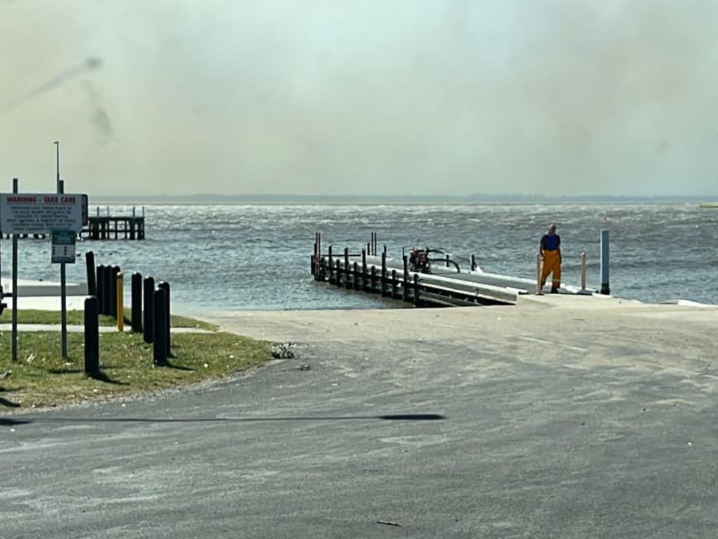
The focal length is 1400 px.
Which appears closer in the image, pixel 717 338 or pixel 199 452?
pixel 199 452

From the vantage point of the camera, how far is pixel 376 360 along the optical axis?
1694 cm

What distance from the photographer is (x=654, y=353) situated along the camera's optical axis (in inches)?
700

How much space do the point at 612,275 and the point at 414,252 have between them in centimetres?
1851

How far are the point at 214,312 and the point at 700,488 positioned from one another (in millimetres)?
17706

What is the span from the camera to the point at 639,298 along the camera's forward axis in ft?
159

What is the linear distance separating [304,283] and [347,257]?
2.74m

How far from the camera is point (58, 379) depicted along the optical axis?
14845mm

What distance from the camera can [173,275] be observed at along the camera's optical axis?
207ft

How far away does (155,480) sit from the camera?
9229 mm

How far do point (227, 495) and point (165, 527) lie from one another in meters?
0.94

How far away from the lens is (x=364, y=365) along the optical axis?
53.7ft

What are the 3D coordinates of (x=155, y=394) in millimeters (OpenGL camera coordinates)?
(-2047, -1256, -14125)

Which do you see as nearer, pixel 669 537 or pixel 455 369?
pixel 669 537

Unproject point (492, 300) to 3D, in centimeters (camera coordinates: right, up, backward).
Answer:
(324, -75, -3395)

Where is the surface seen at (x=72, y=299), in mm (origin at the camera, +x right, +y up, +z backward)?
(-5844, -617, -28560)

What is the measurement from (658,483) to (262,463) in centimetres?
275

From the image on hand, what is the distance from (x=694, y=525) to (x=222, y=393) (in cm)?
695

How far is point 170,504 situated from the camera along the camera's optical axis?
27.7ft

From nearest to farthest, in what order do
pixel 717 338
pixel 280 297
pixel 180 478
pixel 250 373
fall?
pixel 180 478 → pixel 250 373 → pixel 717 338 → pixel 280 297

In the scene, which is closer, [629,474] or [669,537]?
[669,537]

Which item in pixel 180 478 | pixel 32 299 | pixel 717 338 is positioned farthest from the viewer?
pixel 32 299

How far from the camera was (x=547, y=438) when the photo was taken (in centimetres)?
1104
